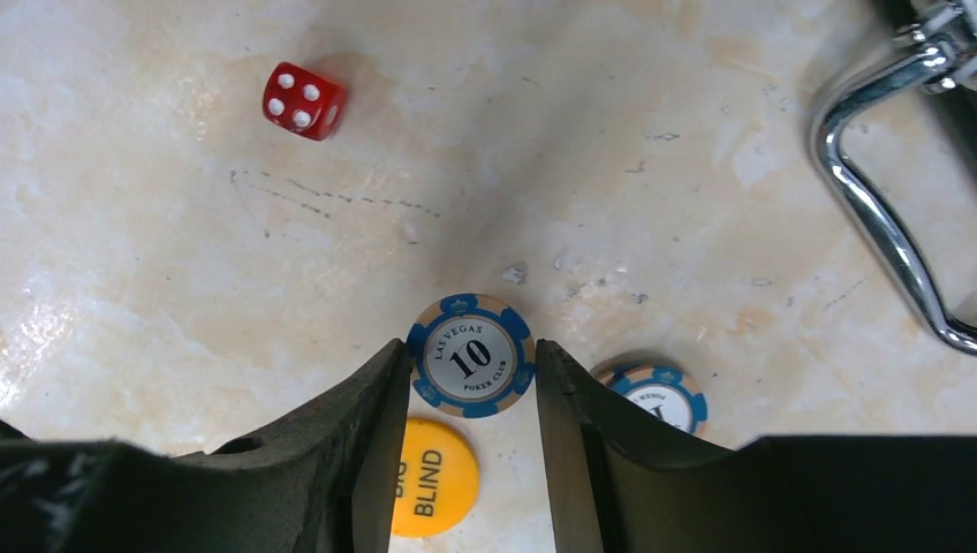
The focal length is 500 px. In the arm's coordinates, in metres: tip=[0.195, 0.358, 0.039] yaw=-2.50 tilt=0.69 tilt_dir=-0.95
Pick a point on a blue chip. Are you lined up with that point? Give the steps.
Blue chip: at (469, 339)
Spot straight below the gripper: (475, 348)
Offset right in the image ≈ -0.002 m
Offset up in the image ≈ 0.003 m
Image right, in the arm's axes = (cos(yaw), sin(yaw)) = (cos(-2.50), sin(-2.50)) = (-0.801, -0.598)
Image up, in the arm's axes = (-sin(yaw), cos(yaw)) = (0.598, -0.801)
Move = offset right * image right + offset up * image up = -0.002 * (-0.801, -0.598) + 0.003 * (0.598, -0.801) = (0.003, -0.001) m
New position = tip + move = (0.195, 0.358) + (0.003, -0.001) = (0.198, 0.357) m
Length of the move = sqrt(0.003^2 + (-0.001)^2) = 0.003 m
Lined up (within 0.02 m)? 0.003 < 0.02, so yes
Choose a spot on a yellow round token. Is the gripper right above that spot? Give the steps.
Yellow round token: at (439, 466)
Spot straight below the gripper: (475, 348)
Offset right in the image ≈ -0.013 m
Offset up in the image ≈ -0.053 m
Image right, in the arm's axes = (cos(yaw), sin(yaw)) = (cos(-2.50), sin(-2.50)) = (-0.801, -0.598)
Image up, in the arm's axes = (-sin(yaw), cos(yaw)) = (0.598, -0.801)
Move = offset right * image right + offset up * image up = -0.013 * (-0.801, -0.598) + (-0.053) * (0.598, -0.801) = (-0.021, 0.050) m
New position = tip + move = (0.195, 0.358) + (-0.021, 0.050) = (0.174, 0.408) m
Length of the move = sqrt((-0.021)^2 + 0.050^2) = 0.054 m
Lined up (within 0.02 m)? 0.054 >= 0.02, so no
